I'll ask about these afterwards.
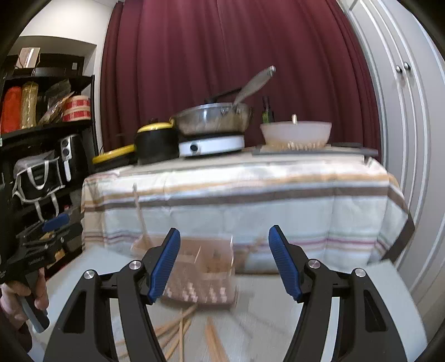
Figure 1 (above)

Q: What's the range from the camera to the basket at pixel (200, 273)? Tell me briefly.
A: The camera is 0.249 metres from the basket at pixel (200, 273).
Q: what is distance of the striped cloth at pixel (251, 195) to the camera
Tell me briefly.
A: The camera is 0.401 metres from the striped cloth at pixel (251, 195).
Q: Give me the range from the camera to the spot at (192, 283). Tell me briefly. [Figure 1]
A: About 0.261 metres from the camera.
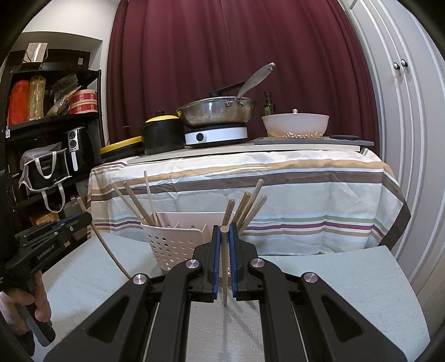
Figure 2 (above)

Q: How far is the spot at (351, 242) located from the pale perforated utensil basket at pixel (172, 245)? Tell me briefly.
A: ~0.469 metres
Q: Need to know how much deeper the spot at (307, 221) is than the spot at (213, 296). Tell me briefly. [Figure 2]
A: 0.357 metres.
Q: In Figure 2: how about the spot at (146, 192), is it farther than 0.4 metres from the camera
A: Yes.
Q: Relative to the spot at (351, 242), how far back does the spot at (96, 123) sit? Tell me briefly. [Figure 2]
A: The spot at (96, 123) sits 0.532 metres further back.
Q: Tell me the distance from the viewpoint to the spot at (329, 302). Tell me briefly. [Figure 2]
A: Roughly 0.050 metres.
